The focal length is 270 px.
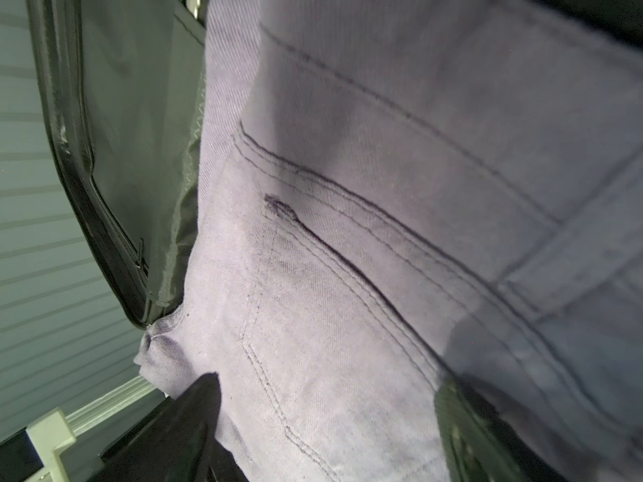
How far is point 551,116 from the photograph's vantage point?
0.193 ft

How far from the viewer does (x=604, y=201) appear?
0.057m

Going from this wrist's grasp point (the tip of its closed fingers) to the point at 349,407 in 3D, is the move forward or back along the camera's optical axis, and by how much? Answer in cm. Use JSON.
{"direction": "forward", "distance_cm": 4.2}

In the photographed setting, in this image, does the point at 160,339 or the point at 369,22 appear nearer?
the point at 369,22

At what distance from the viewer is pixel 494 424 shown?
0.071 meters

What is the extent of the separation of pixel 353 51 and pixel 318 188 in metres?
0.046

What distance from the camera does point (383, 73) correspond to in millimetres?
78

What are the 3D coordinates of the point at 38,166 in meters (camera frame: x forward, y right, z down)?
(0.440, -0.451, -0.112)

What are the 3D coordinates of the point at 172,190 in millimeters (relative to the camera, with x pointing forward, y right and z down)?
(179, -97, -31)

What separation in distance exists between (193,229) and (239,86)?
114 mm

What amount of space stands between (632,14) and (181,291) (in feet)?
0.923

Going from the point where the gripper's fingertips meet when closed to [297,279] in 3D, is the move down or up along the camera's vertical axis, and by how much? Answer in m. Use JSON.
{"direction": "up", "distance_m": 0.030}

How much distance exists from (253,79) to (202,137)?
0.170ft

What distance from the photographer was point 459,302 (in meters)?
0.087

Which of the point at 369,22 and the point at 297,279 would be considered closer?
the point at 369,22

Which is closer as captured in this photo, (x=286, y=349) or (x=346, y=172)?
(x=346, y=172)

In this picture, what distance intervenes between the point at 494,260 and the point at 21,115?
1.974 ft

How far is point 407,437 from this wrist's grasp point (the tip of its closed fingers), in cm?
5.0

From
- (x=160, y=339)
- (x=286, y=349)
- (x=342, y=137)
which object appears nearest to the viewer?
(x=342, y=137)

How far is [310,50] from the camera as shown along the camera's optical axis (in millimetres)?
90

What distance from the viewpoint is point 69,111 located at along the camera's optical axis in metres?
0.363

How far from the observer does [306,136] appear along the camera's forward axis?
105mm

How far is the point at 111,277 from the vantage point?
0.329m

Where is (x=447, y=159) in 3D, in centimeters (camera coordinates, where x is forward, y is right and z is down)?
(7.7, 3.6, -2.2)

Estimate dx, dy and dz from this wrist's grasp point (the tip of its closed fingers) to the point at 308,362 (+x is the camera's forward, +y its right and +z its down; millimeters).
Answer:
(56, -8, 15)

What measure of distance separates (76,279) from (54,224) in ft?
0.461

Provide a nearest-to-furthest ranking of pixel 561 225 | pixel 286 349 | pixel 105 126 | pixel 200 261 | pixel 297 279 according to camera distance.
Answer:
pixel 561 225 < pixel 297 279 < pixel 286 349 < pixel 200 261 < pixel 105 126
